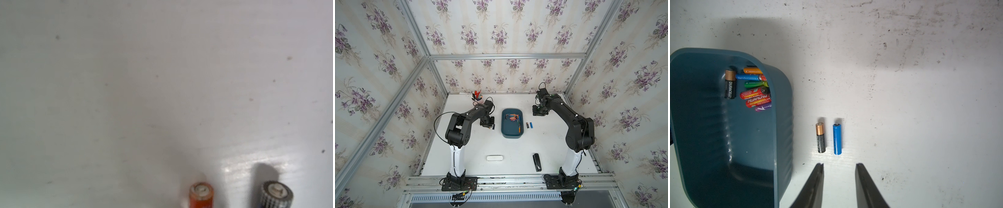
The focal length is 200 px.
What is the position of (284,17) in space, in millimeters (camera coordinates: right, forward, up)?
(39, 63, 27)

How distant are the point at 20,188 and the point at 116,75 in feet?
0.19

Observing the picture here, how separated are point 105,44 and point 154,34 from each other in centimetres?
1.5

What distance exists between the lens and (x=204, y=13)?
65mm

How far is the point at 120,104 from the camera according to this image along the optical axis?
0.08m

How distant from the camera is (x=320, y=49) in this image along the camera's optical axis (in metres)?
0.06

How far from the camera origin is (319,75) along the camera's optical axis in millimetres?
67

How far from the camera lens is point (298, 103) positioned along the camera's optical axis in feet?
0.23

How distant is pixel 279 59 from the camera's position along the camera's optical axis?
0.07m

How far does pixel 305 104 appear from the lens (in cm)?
7.1

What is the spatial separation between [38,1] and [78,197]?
0.218 feet

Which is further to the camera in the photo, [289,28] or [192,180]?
[192,180]

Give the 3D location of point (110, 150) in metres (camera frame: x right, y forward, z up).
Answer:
(-0.020, 0.083, -0.017)

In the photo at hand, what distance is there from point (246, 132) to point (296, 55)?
0.106ft

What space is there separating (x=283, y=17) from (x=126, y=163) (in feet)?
0.25

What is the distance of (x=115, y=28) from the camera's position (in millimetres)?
69

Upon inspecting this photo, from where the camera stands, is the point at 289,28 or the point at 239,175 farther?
the point at 239,175

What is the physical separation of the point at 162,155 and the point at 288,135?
0.05 meters

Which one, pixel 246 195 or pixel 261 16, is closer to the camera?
pixel 261 16

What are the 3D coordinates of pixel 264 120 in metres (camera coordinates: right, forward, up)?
(0.039, 0.075, -0.006)

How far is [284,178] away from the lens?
83mm
